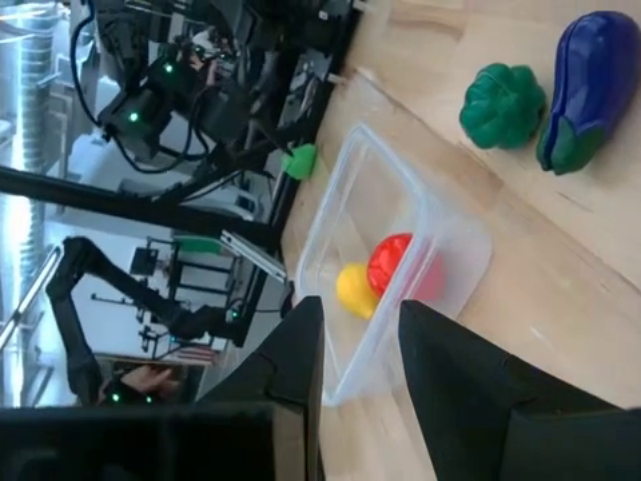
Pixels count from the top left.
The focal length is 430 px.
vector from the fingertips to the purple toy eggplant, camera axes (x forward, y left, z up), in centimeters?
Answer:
(8.4, -11.9, 10.6)
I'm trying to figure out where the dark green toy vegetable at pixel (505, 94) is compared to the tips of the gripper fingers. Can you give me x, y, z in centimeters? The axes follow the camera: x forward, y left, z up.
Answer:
(13.2, -9.8, 10.2)
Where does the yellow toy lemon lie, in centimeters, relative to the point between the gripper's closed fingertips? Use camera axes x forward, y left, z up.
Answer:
(26.2, -2.7, -2.6)
